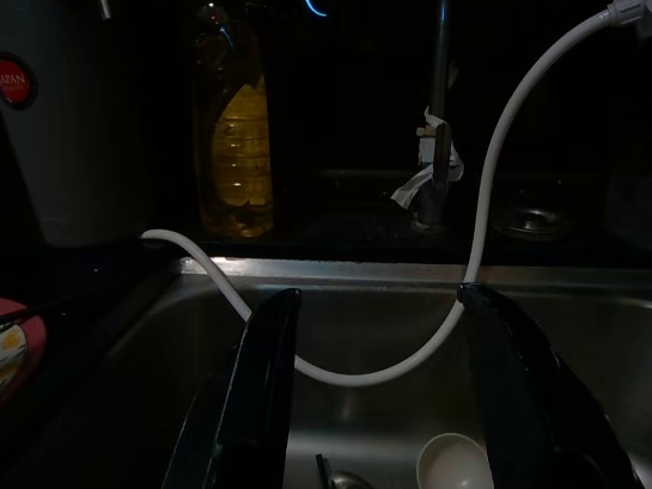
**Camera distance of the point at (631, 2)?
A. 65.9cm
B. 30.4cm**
B

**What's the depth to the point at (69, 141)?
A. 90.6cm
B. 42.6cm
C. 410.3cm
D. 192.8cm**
B

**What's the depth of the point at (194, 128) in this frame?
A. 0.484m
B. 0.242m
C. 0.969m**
A

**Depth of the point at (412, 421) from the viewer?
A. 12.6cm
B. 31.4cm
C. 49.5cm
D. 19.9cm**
C

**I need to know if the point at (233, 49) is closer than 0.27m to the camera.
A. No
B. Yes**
A

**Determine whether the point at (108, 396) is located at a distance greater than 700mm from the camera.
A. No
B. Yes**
A

